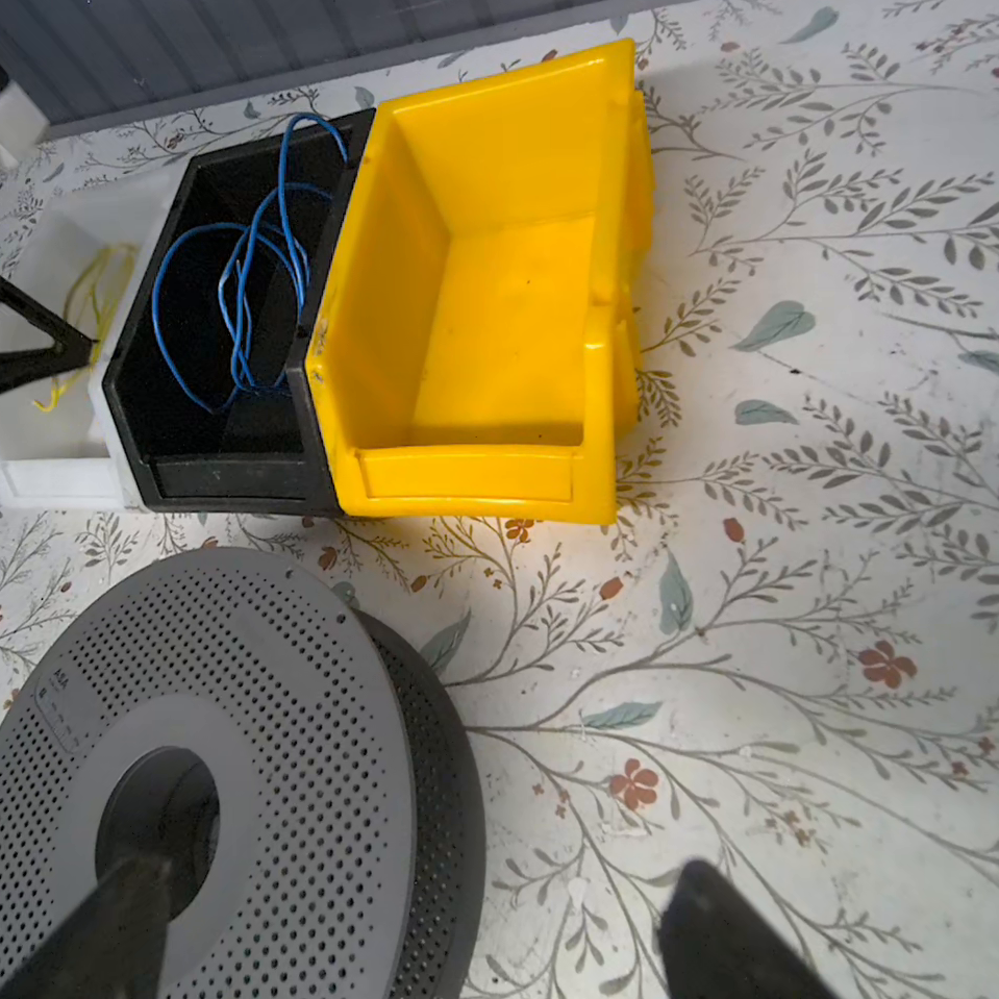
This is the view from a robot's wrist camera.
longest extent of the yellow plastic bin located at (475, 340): 18.2 centimeters
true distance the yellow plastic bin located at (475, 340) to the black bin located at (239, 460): 12.9 centimeters
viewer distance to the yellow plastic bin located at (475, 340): 35.4 centimeters
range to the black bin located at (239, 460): 33.1 centimeters
